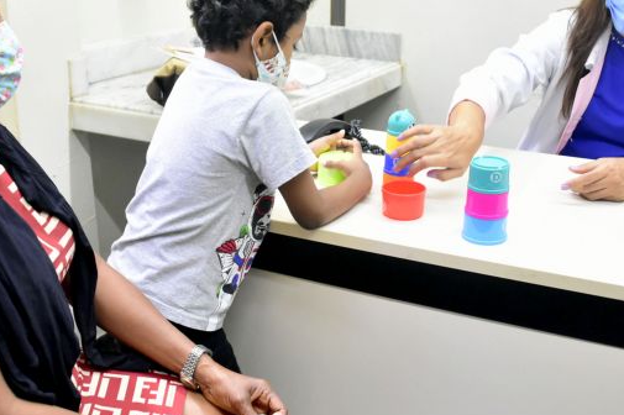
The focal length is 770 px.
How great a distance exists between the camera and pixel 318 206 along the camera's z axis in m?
1.32

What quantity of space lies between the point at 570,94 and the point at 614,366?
0.82 m

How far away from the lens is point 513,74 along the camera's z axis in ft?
5.94

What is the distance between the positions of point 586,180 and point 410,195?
0.35 meters

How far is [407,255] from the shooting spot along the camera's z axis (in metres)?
1.28

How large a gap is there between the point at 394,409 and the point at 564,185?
54cm

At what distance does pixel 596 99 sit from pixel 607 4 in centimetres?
22

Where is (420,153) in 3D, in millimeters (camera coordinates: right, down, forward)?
(208, -103, 1477)

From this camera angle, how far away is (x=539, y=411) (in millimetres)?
1307

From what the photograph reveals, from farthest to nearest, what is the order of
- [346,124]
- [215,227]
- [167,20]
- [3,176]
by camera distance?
[167,20] > [346,124] > [215,227] > [3,176]

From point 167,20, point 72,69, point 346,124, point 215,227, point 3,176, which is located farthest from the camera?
point 167,20

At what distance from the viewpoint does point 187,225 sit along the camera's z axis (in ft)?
4.28

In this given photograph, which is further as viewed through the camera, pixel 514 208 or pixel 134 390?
pixel 514 208

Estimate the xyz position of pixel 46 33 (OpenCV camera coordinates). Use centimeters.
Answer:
(-73, -47, 206)

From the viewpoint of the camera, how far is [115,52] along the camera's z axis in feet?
7.70

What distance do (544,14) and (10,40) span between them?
6.53 ft

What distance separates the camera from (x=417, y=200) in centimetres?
137

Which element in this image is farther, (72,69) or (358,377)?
(72,69)

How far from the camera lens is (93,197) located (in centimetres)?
233

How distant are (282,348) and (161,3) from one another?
4.84 feet

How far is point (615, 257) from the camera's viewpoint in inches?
49.1

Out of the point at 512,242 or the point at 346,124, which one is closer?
the point at 512,242

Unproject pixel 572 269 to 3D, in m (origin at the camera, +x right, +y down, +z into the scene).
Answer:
(0.40, 0.10, 1.20)
